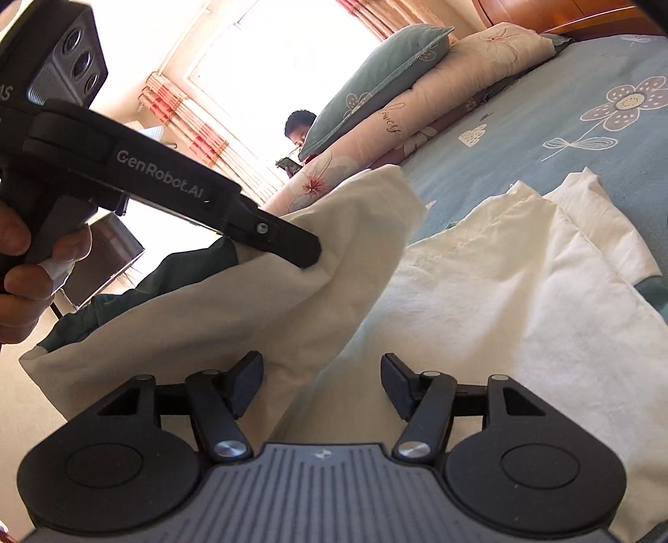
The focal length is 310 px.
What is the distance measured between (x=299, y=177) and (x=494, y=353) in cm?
97.2

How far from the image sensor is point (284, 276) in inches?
4.83

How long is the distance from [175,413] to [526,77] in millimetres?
954

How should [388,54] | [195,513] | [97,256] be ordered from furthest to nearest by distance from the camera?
[97,256], [388,54], [195,513]

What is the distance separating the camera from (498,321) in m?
0.146

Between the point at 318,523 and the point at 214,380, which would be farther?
the point at 214,380

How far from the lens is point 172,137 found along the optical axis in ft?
8.539

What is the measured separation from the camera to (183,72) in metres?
2.260

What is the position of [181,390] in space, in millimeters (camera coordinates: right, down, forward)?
(-43, 31, 84)

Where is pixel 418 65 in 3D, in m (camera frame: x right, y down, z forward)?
(0.280, -0.651, 0.713)

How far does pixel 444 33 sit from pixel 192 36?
8.752 feet

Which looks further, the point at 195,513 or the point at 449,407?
the point at 449,407

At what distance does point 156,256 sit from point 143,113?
5.621ft

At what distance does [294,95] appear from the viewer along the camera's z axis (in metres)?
2.334

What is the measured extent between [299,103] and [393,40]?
1.890 meters

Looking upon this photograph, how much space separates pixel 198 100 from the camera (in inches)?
95.80

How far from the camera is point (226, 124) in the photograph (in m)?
2.547

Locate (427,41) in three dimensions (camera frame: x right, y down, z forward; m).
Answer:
(0.297, -0.695, 0.640)

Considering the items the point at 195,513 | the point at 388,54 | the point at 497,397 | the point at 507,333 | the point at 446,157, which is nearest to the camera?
the point at 195,513

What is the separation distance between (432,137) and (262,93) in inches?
87.18

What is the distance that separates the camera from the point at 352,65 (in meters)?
2.051

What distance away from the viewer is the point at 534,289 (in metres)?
0.141

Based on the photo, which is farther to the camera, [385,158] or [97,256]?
[97,256]
